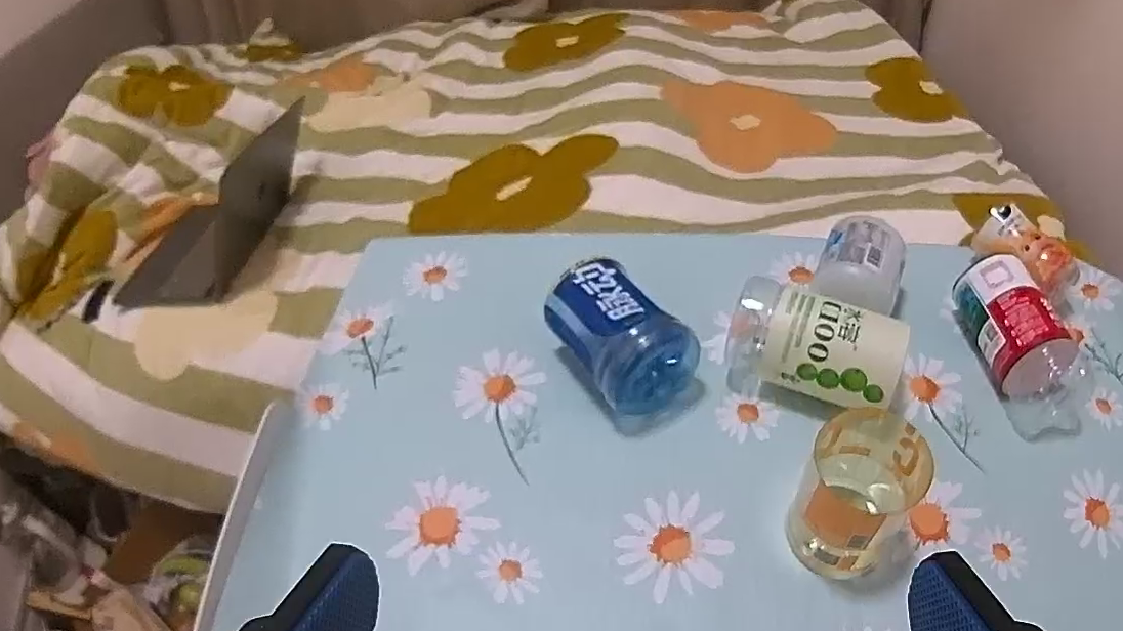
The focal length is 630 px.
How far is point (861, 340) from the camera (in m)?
0.357
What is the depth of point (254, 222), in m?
0.793
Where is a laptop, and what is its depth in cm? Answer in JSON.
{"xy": [215, 264], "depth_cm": 69.6}
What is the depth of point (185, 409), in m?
0.679
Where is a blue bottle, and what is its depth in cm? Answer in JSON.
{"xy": [636, 352], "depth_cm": 35.7}
